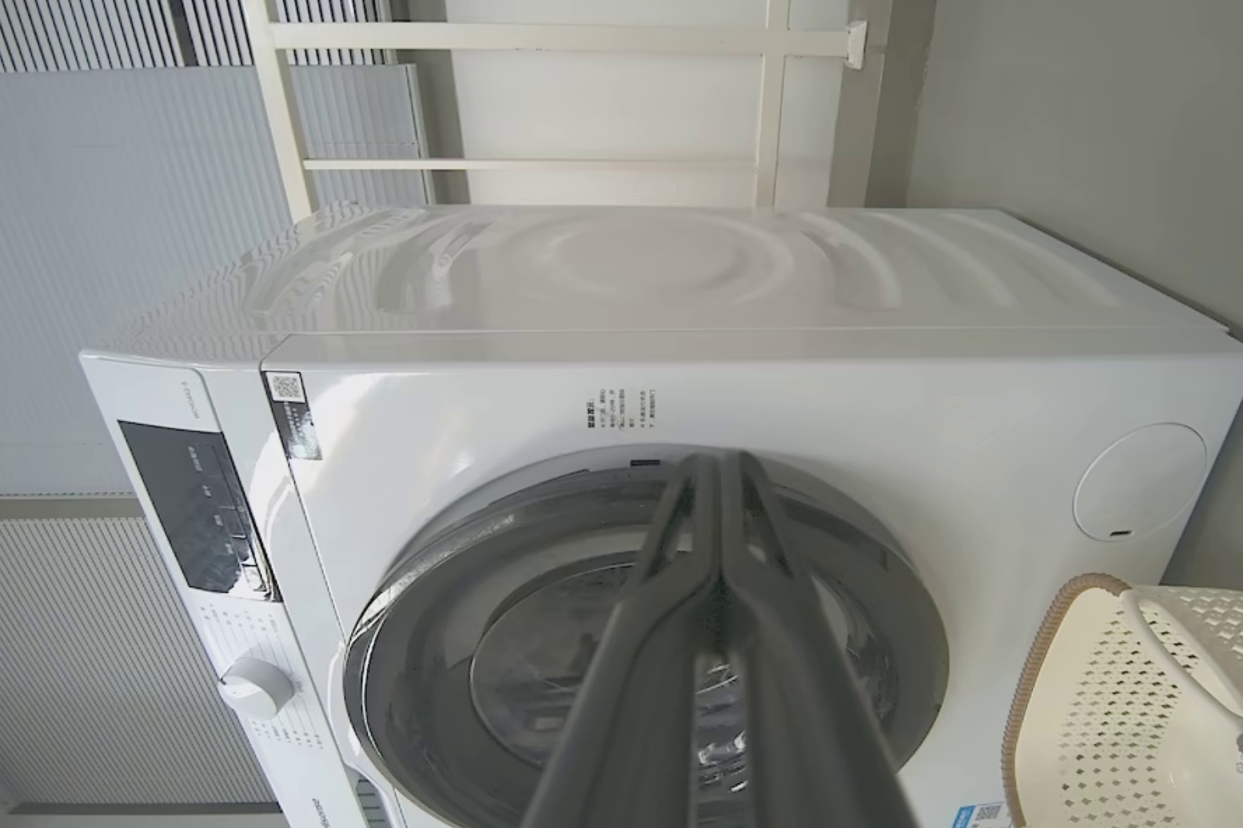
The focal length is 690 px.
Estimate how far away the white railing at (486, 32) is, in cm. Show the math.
True size ≈ 73.9 cm
Opposite edges: (249, 40), (788, 24)
Size in the image = √((788 − 249)² + (40 − 24)²) = 539 px
Distance from the camera = focal length × true size ÷ size in the image = 690 × 73.9 ÷ 539 = 94.6 cm
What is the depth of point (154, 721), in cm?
171.4
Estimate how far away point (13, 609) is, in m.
1.50
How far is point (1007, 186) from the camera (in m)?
0.81
